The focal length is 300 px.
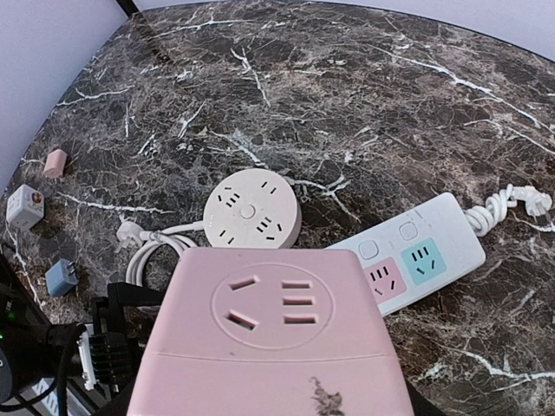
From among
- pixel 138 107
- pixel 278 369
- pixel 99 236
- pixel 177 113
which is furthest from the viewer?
pixel 138 107

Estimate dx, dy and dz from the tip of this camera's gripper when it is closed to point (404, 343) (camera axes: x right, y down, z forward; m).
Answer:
(0.126, 0.074, 0.146)

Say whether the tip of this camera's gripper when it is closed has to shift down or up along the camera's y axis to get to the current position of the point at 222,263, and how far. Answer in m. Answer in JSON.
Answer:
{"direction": "up", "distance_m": 0.036}

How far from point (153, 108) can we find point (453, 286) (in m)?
0.49

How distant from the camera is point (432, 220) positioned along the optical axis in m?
0.25

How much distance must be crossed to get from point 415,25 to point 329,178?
32.9 cm

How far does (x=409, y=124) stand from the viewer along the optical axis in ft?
1.06

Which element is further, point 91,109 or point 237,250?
point 91,109

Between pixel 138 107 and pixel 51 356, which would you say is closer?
pixel 51 356

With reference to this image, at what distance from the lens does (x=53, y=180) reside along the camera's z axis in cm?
46.4

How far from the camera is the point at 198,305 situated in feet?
0.23

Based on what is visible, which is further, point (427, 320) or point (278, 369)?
point (427, 320)

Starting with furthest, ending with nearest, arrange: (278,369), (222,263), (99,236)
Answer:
(99,236), (222,263), (278,369)

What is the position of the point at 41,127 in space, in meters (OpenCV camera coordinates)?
(-0.565, -0.201, 0.567)

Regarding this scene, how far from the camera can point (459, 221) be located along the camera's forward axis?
240 mm

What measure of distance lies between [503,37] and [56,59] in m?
1.00

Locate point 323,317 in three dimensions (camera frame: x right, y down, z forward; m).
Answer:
(0.013, 0.027, 0.069)

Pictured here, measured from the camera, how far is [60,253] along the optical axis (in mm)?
389

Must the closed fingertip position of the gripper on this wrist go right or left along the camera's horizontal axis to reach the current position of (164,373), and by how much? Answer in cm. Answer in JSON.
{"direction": "left", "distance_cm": 2.2}

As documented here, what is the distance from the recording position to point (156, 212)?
0.36 meters

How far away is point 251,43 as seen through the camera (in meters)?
0.45

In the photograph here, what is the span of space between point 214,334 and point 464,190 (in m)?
0.32

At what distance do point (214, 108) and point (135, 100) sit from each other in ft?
0.60

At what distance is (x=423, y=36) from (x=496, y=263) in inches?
13.98

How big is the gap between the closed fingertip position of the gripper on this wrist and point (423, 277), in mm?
193

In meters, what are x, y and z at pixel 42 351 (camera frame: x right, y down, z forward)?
(-0.207, 0.130, 0.194)

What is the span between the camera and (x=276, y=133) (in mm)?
365
